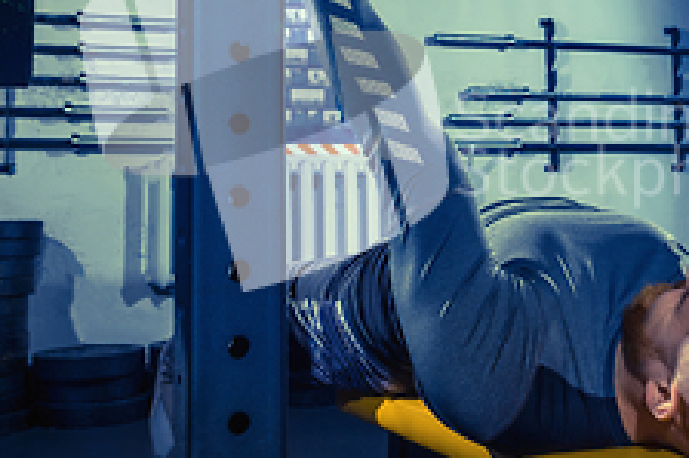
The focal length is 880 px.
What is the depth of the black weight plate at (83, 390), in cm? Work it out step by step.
Edges: (32, 393), (149, 387)
Physical size ≈ 39.4 cm
Apparent size = sqrt((149 - 32)^2 + (393 - 387)^2) = 117 px
Depth = focal length * physical size / apparent size = 880 * 39.4 / 117 = 296.3 cm
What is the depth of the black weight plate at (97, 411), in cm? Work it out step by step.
Edges: (33, 417), (149, 408)
Physical size ≈ 38.7 cm
Apparent size = sqrt((149 - 33)^2 + (417 - 408)^2) = 116 px
Depth = focal length * physical size / apparent size = 880 * 38.7 / 116 = 293.6 cm
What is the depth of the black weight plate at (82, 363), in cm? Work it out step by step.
Edges: (32, 365), (145, 361)
Physical size ≈ 37.8 cm
Apparent size = sqrt((145 - 32)^2 + (365 - 361)^2) = 113 px
Depth = focal length * physical size / apparent size = 880 * 37.8 / 113 = 294.4 cm
